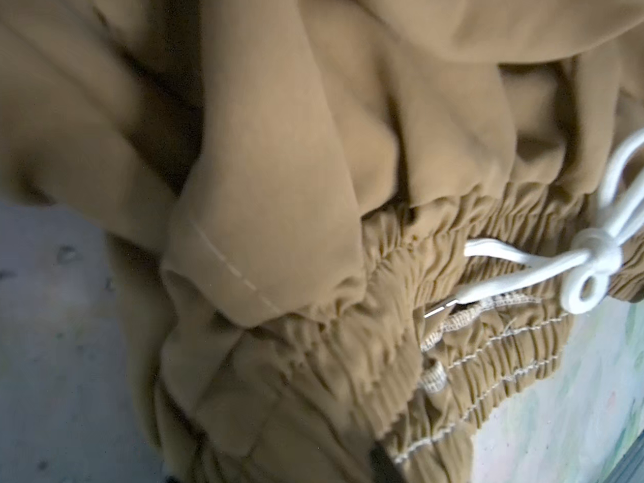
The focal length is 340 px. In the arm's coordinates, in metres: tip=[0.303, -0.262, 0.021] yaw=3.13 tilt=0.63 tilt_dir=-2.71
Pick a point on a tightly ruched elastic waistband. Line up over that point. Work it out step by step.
Tightly ruched elastic waistband: pixel (503, 354)
Going straight down, the gripper lands at: (257, 411)
Gap right in the picture ≈ 0.124 m
Gap up in the picture ≈ -0.014 m (as if seen from straight overhead; perspective puts the point's pixel above the landing spot)
Picture right, in the arm's axes = (cos(yaw), sin(yaw)) = (cos(3.13), sin(3.13)) = (-1.000, 0.012)
Picture up, in the arm's axes = (-sin(yaw), cos(yaw)) = (-0.012, -1.000)
Move = gap right * picture right + gap up * picture up = 0.124 * (-1.000, 0.012) + (-0.014) * (-0.012, -1.000) = (-0.124, 0.015) m
Target = tip + move = (0.303, -0.262) + (-0.124, 0.015) = (0.179, -0.247) m
Length of the move = sqrt((-0.124)^2 + 0.015^2) = 0.125 m
Lined up before moving (within 0.02 m)? 0.125 >= 0.02, so no
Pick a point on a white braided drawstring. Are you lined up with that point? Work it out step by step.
White braided drawstring: pixel (593, 253)
Going straight down, the gripper lands at: (257, 411)
Gap right in the picture ≈ 0.140 m
Gap up in the picture ≈ 0.035 m
Picture right, in the arm's axes = (cos(yaw), sin(yaw)) = (cos(3.13), sin(3.13)) = (-1.000, 0.012)
Picture up, in the arm's axes = (-sin(yaw), cos(yaw)) = (-0.012, -1.000)
Move = gap right * picture right + gap up * picture up = 0.140 * (-1.000, 0.012) + 0.035 * (-0.012, -1.000) = (-0.140, -0.033) m
Target = tip + move = (0.303, -0.262) + (-0.140, -0.033) = (0.163, -0.295) m
Length of the move = sqrt((-0.140)^2 + (-0.033)^2) = 0.144 m
Lined up (within 0.02 m)? 0.144 >= 0.02, so no
